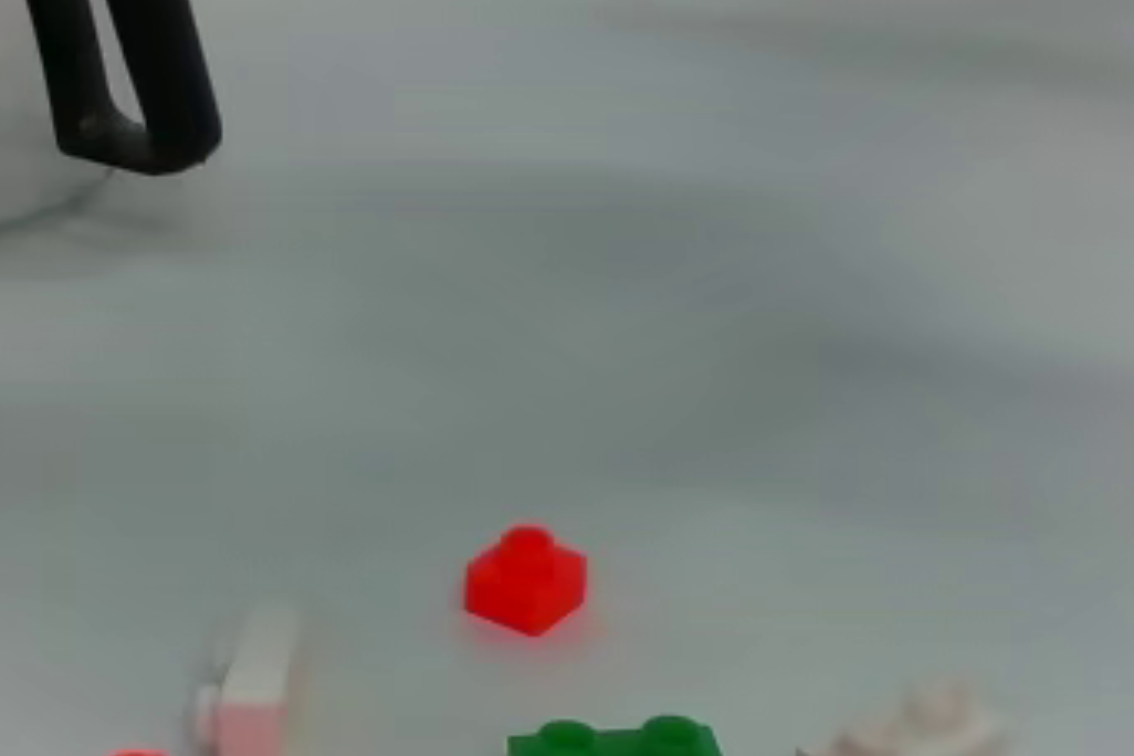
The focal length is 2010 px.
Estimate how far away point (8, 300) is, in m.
0.480
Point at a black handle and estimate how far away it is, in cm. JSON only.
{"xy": [170, 54], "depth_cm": 47.5}
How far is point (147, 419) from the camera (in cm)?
42.3
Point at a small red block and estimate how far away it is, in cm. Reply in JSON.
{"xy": [522, 585], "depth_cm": 34.9}
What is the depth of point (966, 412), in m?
0.425
